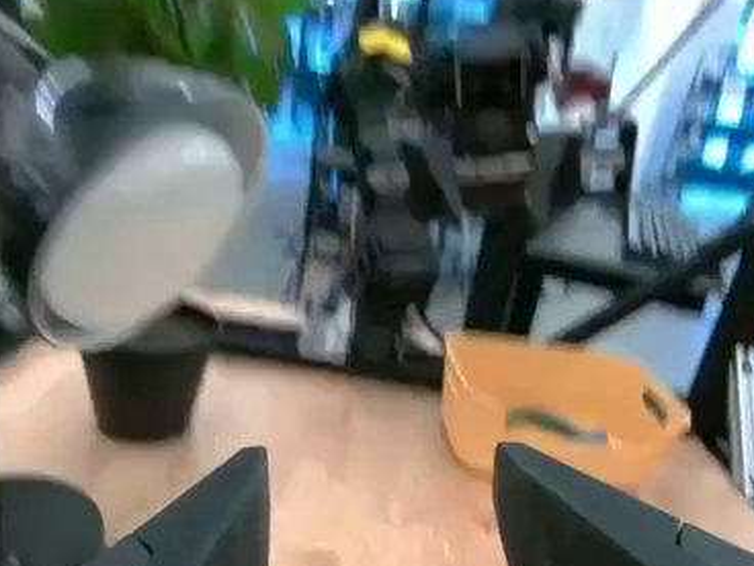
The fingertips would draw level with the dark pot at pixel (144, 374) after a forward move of 38 cm.
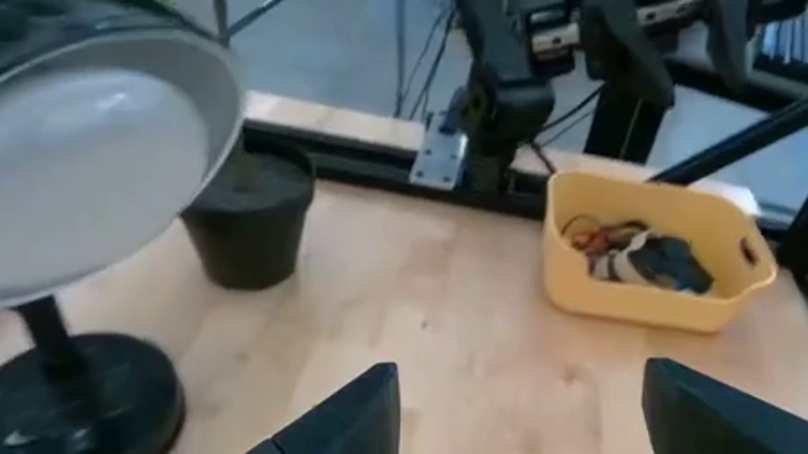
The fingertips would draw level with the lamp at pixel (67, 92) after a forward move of 8 cm.
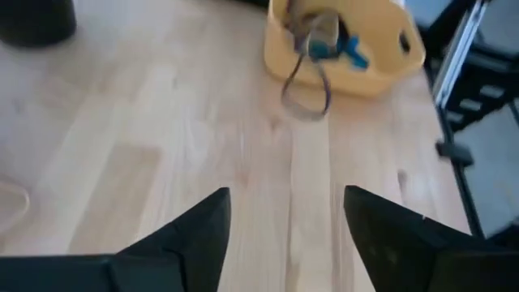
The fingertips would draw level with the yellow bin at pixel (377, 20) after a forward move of 34 cm.
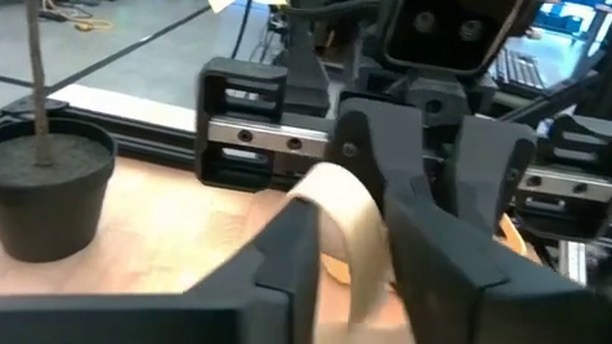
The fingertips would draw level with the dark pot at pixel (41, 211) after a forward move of 20 cm.
